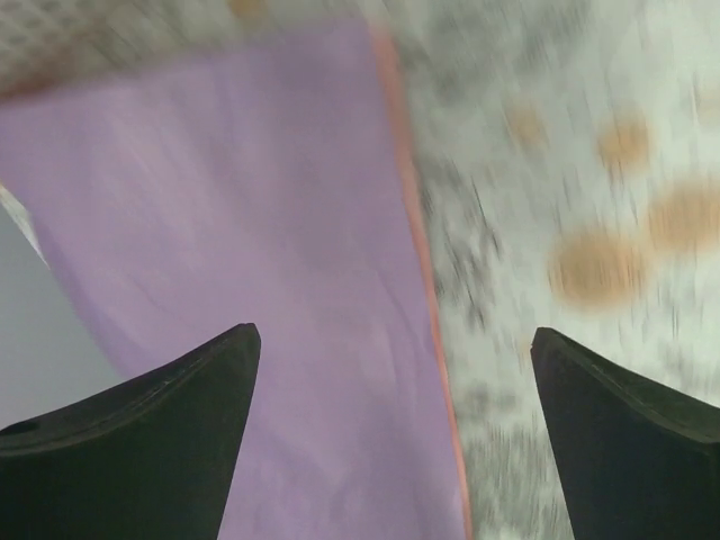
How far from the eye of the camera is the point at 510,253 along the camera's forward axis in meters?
0.213

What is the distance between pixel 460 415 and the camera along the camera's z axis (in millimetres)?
271

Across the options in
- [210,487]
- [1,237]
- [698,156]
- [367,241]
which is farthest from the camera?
[1,237]

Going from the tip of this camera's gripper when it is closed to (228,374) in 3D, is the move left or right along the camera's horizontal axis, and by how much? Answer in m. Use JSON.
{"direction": "left", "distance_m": 0.045}

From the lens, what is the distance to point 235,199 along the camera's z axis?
27.4 cm

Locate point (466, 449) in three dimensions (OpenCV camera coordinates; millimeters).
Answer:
(64, 107, 282)

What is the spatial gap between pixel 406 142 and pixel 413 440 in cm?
18.4

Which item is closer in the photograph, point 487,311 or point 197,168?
point 487,311

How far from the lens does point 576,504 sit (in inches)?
4.33

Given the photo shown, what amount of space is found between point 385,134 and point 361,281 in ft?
0.264

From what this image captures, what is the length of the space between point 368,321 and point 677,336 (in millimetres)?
151

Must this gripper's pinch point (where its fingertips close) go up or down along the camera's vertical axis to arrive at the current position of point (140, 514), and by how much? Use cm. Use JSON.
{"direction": "down", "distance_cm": 2.2}

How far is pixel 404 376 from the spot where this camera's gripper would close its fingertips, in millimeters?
135

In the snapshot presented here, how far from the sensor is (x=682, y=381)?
0.202 m

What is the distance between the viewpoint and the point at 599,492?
0.318ft

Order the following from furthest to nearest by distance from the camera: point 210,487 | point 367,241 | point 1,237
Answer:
point 1,237
point 367,241
point 210,487

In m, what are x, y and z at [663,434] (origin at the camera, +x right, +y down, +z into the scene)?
(0.048, 0.026, 0.072)

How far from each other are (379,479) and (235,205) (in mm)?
206

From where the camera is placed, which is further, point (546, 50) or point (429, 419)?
point (429, 419)

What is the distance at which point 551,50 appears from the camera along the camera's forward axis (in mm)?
170

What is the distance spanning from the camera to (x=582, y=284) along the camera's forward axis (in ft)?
0.669

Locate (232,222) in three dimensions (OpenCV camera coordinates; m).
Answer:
(-0.072, -0.027, 0.283)

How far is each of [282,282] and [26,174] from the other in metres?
0.145

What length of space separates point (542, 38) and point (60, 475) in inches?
7.26

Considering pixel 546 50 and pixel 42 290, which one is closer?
pixel 546 50

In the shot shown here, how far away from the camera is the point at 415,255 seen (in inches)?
9.29

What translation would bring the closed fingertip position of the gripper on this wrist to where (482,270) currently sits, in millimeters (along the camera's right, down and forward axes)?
(46, -20, 75)
